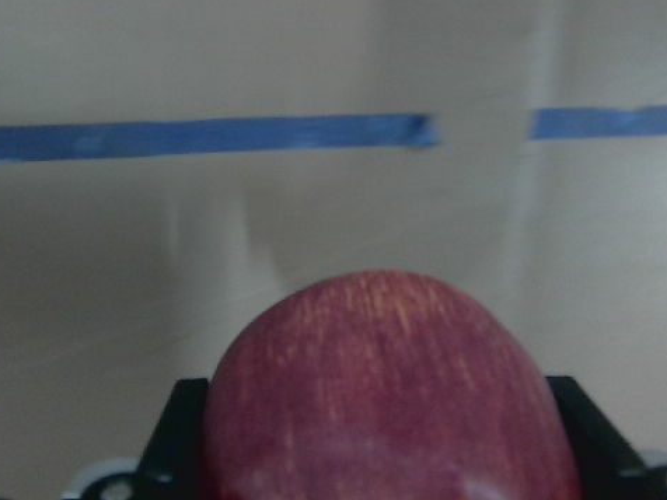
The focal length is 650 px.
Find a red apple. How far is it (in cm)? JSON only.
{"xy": [379, 388], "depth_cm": 11.4}
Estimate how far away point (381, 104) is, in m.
0.200
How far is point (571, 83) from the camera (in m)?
0.205
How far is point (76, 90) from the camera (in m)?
0.189
